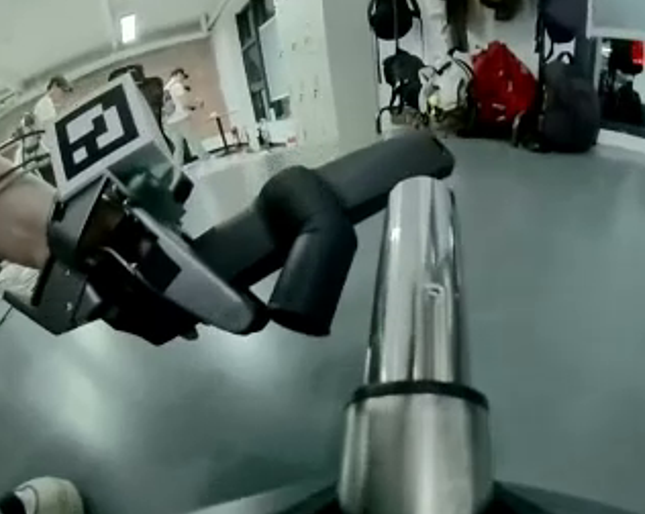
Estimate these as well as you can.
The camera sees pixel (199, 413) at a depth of 0.3 m.
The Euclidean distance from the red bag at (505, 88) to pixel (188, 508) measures 1.7 m.
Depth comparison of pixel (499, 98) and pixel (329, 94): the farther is pixel (329, 94).
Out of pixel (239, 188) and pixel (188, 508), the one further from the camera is pixel (239, 188).
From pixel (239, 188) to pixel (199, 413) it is 1.1 m.
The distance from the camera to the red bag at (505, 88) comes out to 1.2 m.
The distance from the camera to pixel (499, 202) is 0.7 m.
